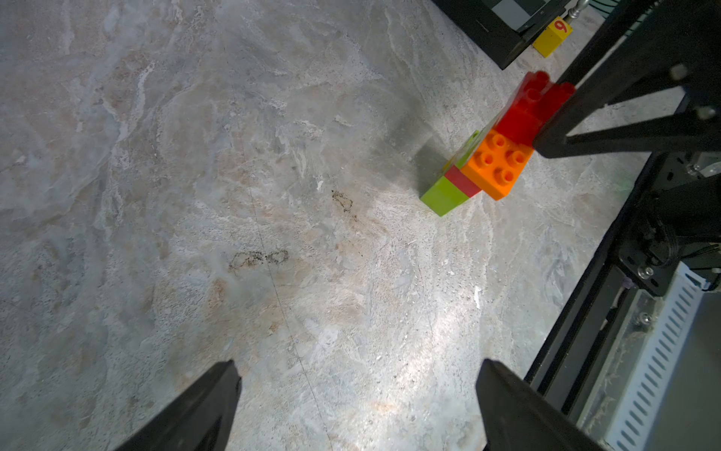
Between point (417, 317) and point (575, 121), the nearer to the camera turns out to be point (575, 121).
The estimated depth of point (592, 92) from the camera is 12.1 cm.
Between point (417, 317) and point (640, 254), the distance is 29.3 cm.
From the camera's viewpoint, the closer of point (563, 398) and point (83, 399) is point (83, 399).
Measured in 3D, the distance from point (575, 121) to point (563, 398) is 26.9 cm.
